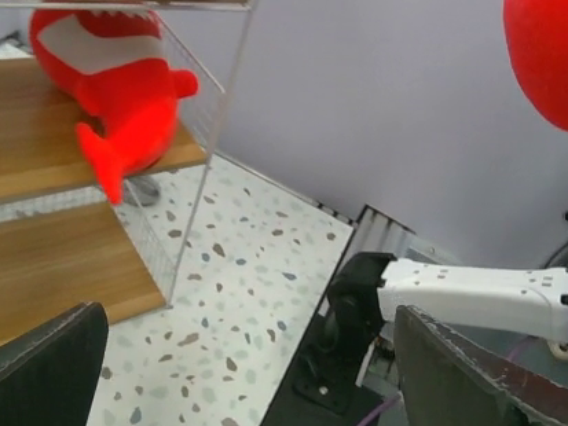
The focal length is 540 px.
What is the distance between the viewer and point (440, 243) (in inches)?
36.71

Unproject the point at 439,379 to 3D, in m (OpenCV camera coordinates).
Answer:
(0.031, 0.033, 0.107)

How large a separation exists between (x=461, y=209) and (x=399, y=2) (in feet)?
1.123

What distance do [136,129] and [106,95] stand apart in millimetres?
40

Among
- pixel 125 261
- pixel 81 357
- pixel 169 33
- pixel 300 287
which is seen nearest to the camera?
pixel 81 357

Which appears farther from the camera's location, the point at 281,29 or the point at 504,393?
the point at 281,29

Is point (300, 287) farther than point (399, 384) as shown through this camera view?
Yes

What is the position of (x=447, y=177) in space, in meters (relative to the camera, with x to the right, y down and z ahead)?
(0.260, -0.055, 0.855)

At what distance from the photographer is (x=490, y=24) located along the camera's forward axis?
27.60 inches

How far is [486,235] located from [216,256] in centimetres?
44.7

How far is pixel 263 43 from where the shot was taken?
0.847 metres

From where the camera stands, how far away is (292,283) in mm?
777

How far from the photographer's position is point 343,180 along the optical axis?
3.070 feet

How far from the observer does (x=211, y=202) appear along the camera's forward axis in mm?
842

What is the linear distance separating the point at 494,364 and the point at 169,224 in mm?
715

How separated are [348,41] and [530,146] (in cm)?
30.3

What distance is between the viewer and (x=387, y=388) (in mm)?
690

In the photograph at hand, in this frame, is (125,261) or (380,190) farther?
(380,190)

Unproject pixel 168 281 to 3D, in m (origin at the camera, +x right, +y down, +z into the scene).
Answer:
(-0.152, 0.090, 0.704)

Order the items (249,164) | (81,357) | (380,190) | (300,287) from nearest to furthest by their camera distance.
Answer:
(81,357), (300,287), (380,190), (249,164)

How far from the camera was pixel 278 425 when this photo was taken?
2.002 ft

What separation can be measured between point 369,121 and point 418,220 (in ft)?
0.650

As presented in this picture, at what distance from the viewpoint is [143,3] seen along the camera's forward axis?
366 millimetres
